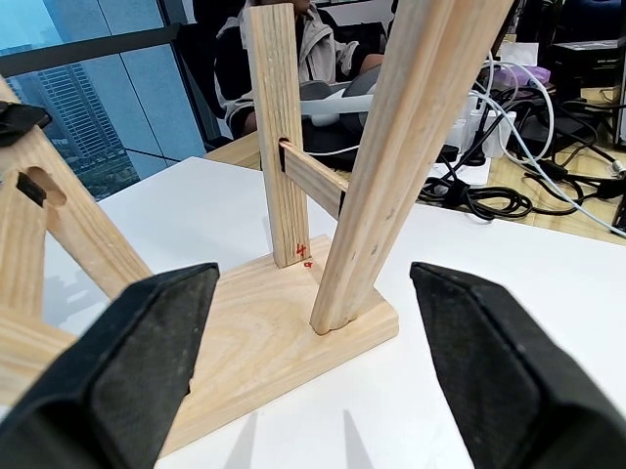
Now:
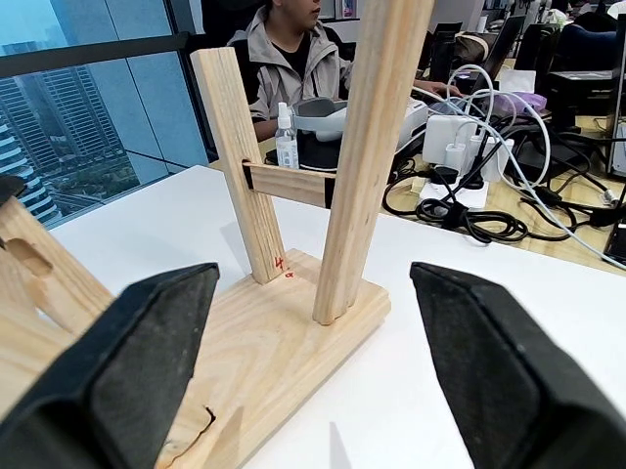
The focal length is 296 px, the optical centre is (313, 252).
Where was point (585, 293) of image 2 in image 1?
[593, 267]
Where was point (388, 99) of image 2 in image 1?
moved
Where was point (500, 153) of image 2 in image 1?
[502, 128]
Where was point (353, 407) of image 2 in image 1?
[352, 390]
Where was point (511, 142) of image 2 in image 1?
[512, 114]
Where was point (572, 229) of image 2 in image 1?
[579, 202]
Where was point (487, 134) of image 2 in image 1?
[488, 107]
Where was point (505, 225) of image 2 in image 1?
[508, 201]
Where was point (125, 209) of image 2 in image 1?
[122, 204]
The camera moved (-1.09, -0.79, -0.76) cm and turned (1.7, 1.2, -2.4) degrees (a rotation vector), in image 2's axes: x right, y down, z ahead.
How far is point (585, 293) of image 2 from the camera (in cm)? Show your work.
In image 1: (593, 267)
Lens distortion: small
Without the rotation = (593, 267) rotated by (-1.7, -1.2, 2.4) degrees = (581, 287)
Disparity in y = 287 - 293 = -6 px, too small to triangulate
Estimated depth ≈ 30.9 cm
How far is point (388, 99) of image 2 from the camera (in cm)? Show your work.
In image 1: it moved, so can't triangulate
Estimated depth ≈ 14.0 cm
